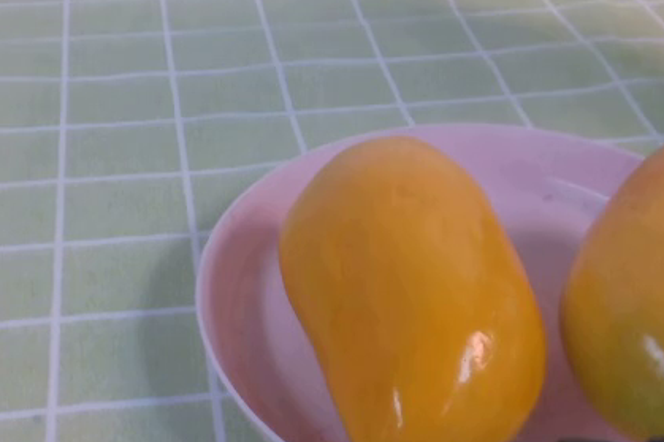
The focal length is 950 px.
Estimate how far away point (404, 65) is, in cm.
44.1
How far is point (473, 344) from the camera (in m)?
0.228
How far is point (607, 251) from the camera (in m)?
0.256
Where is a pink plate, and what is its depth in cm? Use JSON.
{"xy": [545, 182], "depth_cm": 35.7}
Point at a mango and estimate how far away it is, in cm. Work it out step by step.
Pixel: (412, 301)
Edges: (314, 346), (518, 258)
Size in pixels = sqrt((518 - 314)^2 + (346 - 258)^2) = 222 px
True size: about 5.9 cm
Distance = focal length * true size / size in pixels = 950 * 5.9 / 222 = 25.2 cm
